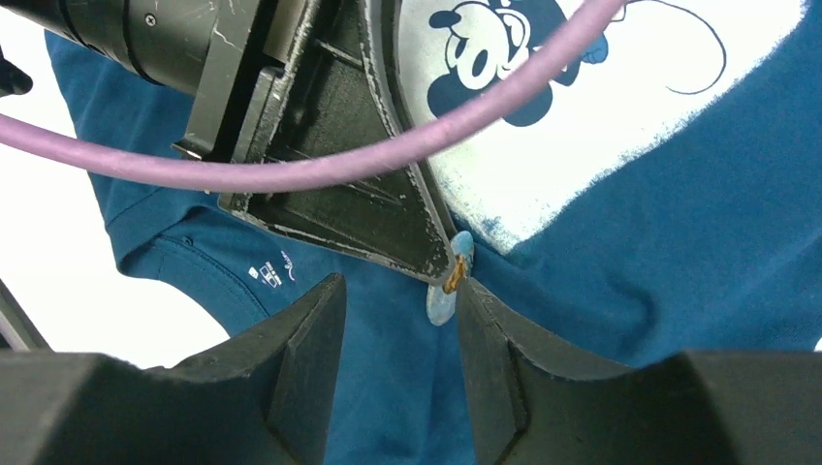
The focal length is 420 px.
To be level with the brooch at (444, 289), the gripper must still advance 0.010 m.
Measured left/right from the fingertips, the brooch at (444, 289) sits 0.018 m right.
